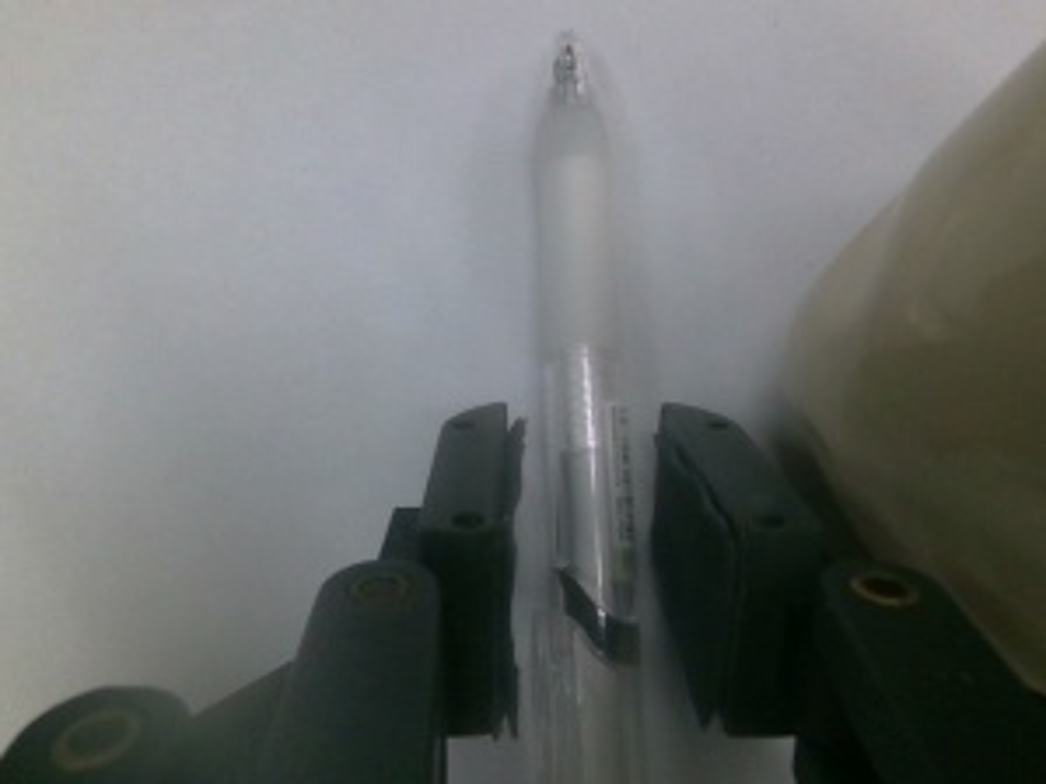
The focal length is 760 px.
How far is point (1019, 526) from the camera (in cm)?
7.0
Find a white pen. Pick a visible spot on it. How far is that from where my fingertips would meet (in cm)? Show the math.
Where the fingertips would meet: pixel (576, 463), depth: about 11.2 cm
White pen: pixel (585, 628), depth: about 9.2 cm
Forward = object depth - fingertip depth = 9.2 - 11.2 = -2.0 cm
Right of the fingertips: about 0.0 cm
Down from the fingertips: about 1.9 cm
Total distance = sqrt(forward^2 + right^2 + down^2) = sqrt((-2.0)^2 + 0.0^2 + 1.9^2) = 2.8 cm
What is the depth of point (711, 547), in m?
0.075
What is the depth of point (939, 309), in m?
0.069
